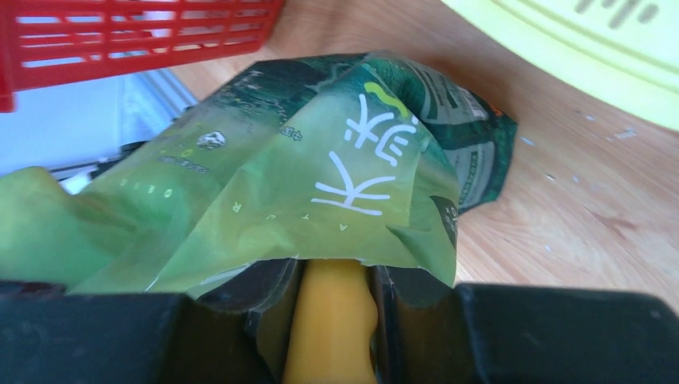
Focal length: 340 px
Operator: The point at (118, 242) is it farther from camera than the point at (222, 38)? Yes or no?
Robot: no
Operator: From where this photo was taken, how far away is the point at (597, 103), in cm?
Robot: approx. 20.6 centimetres
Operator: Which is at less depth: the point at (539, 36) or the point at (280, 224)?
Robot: the point at (280, 224)
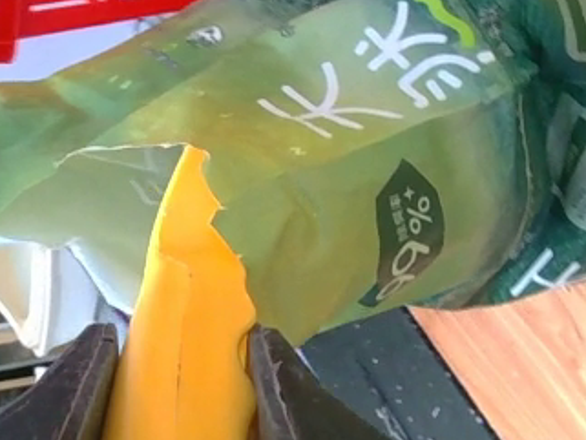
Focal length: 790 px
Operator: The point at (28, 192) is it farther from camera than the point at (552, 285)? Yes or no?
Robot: no
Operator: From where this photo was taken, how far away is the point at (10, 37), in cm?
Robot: approx. 41.1 centimetres
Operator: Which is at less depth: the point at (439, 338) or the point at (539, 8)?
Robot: the point at (539, 8)
